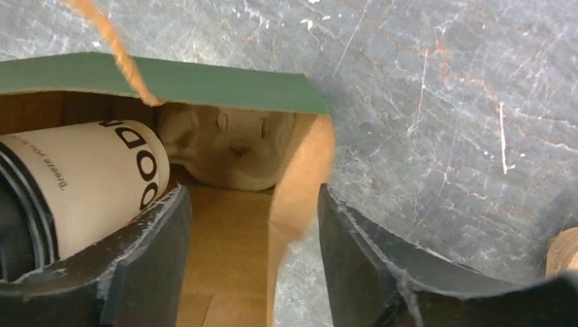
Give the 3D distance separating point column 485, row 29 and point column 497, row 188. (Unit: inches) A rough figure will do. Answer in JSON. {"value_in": 6}
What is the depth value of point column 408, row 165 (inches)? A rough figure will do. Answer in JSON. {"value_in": 17}
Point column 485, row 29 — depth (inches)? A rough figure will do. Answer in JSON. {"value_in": 16}
